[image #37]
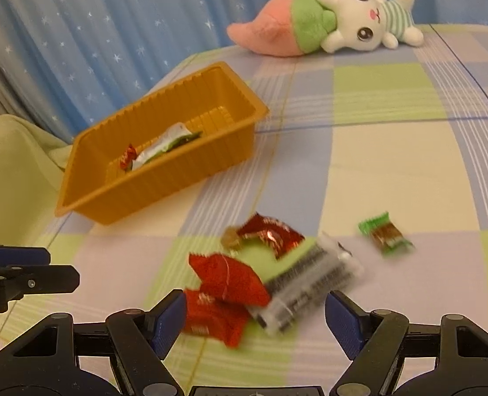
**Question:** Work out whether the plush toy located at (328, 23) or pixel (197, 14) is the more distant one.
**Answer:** pixel (197, 14)

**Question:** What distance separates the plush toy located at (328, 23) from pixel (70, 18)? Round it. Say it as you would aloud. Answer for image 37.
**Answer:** ninety-one centimetres

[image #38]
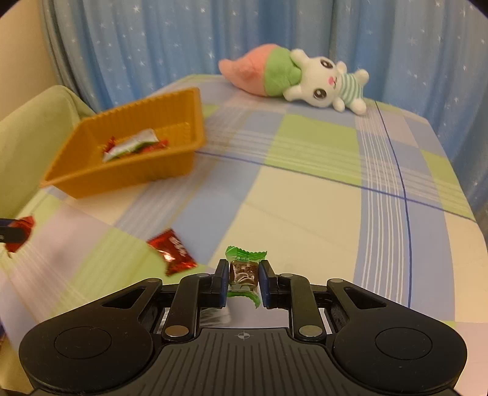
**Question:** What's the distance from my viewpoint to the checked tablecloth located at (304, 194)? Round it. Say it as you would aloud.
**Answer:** twenty-nine centimetres

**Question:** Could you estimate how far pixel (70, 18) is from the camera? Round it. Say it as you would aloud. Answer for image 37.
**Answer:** ninety-two centimetres

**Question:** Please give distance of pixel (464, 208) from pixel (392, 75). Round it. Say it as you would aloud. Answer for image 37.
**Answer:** twenty-eight centimetres

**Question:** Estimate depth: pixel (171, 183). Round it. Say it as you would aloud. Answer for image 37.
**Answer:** thirty-nine centimetres

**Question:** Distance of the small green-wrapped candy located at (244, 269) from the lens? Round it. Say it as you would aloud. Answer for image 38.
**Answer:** thirteen centimetres

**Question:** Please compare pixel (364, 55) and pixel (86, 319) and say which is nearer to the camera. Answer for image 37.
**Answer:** pixel (86, 319)

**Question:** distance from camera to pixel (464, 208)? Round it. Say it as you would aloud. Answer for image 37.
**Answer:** twenty-five centimetres

